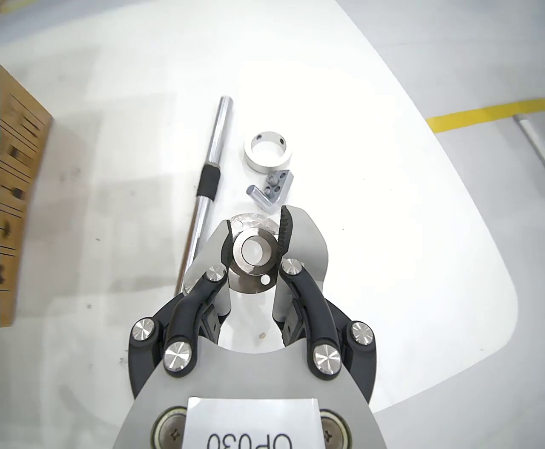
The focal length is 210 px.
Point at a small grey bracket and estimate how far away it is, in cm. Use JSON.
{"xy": [273, 195], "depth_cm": 18.7}
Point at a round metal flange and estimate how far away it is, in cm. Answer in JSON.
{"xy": [247, 278], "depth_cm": 11.4}
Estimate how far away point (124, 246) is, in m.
0.19
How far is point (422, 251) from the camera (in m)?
0.19
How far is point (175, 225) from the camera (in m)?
0.19
